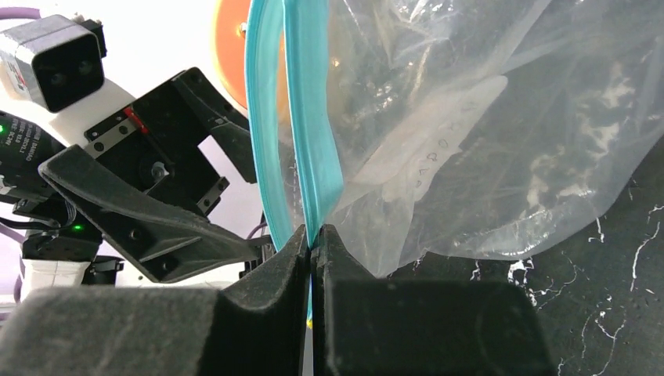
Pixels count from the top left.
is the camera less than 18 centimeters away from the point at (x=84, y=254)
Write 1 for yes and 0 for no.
0

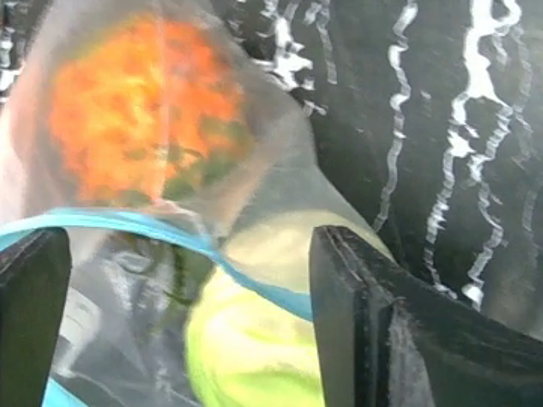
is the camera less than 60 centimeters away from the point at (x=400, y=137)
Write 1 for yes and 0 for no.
1

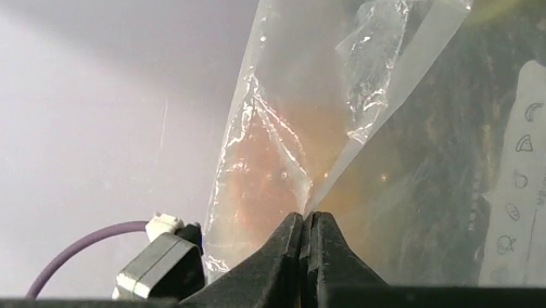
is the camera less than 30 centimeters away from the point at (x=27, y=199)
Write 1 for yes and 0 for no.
0

